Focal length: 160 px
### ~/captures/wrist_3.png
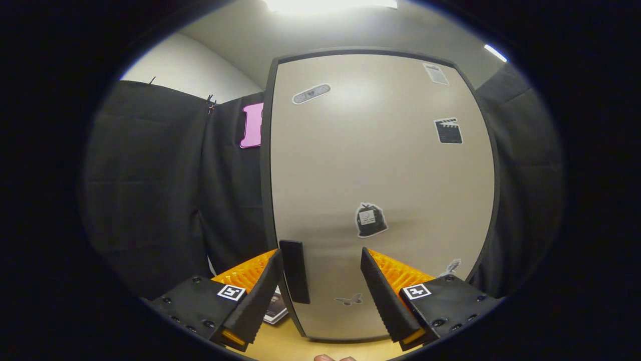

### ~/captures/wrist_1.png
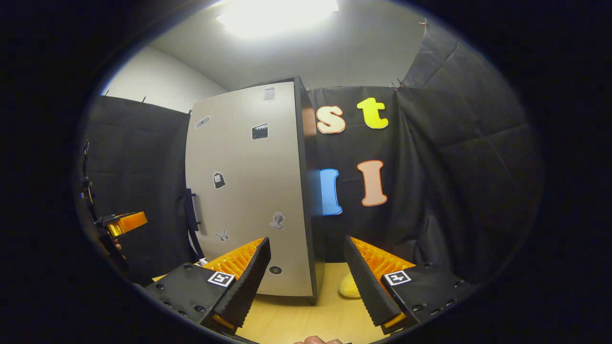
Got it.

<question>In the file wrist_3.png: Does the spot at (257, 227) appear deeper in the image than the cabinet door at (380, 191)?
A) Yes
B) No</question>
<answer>A</answer>
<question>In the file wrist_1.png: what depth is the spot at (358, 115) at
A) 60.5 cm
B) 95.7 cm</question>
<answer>B</answer>
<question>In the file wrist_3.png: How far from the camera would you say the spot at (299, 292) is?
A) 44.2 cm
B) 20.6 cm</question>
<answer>B</answer>
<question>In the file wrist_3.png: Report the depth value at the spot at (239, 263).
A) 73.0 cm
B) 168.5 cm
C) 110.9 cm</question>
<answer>A</answer>
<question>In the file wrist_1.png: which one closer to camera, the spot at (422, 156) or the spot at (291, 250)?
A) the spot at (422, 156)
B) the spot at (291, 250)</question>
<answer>B</answer>
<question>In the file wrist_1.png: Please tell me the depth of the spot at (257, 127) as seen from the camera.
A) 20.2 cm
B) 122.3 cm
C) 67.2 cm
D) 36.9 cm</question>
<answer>D</answer>
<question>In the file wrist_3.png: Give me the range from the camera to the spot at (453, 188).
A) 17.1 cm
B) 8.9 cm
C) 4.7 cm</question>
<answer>A</answer>
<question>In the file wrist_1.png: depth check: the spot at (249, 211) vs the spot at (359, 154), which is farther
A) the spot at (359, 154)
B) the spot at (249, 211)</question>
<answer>A</answer>
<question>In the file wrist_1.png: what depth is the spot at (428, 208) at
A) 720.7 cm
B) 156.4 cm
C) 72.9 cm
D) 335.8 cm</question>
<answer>C</answer>
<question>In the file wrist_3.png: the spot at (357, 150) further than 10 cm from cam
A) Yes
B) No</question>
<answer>A</answer>
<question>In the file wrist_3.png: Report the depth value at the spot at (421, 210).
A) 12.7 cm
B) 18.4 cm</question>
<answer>B</answer>
